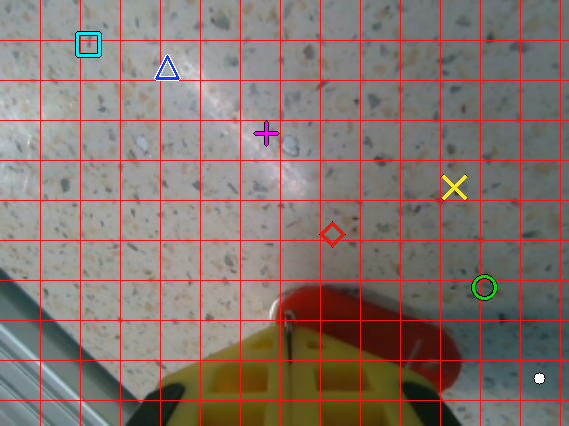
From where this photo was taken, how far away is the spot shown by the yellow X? Roughly 0.072 m from the viewpoint.
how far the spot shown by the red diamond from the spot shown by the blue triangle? roughly 0.056 m
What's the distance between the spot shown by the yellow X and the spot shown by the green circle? Looks like 0.025 m.
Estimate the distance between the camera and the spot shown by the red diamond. Close to 0.086 m.
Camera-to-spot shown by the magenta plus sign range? Somewhere near 0.081 m.
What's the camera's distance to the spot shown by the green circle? That's 0.079 m.
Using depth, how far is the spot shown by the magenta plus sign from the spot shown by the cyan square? About 0.051 m apart.
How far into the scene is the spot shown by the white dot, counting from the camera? Roughly 0.084 m.
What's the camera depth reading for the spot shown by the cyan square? That's 0.086 m.
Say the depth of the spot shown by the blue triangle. About 0.082 m from the camera.
